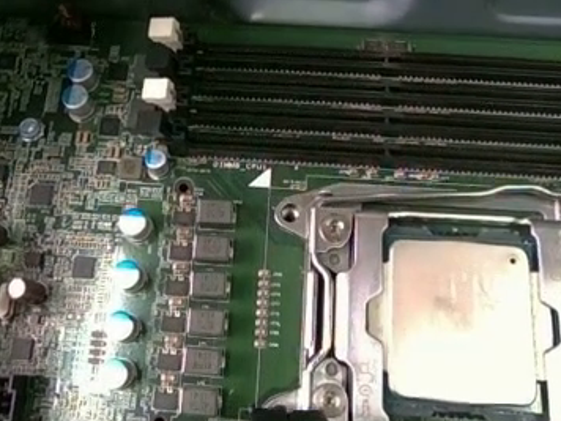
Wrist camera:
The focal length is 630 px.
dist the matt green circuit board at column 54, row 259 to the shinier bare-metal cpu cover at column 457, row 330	5 in
